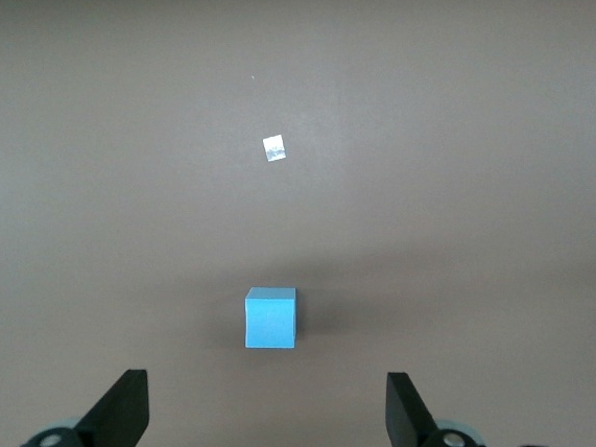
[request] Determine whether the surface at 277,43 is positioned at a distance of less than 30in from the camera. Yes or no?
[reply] yes
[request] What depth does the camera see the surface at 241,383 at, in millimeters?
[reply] It's about 557mm away.
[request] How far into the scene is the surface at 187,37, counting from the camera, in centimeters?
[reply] The depth is 51.3cm.
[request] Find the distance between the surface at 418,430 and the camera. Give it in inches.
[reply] Approximately 4.4in.
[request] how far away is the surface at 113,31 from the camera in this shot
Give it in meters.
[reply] About 0.513m from the camera.
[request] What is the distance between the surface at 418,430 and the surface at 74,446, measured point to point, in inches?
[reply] I'd say 3.6in.
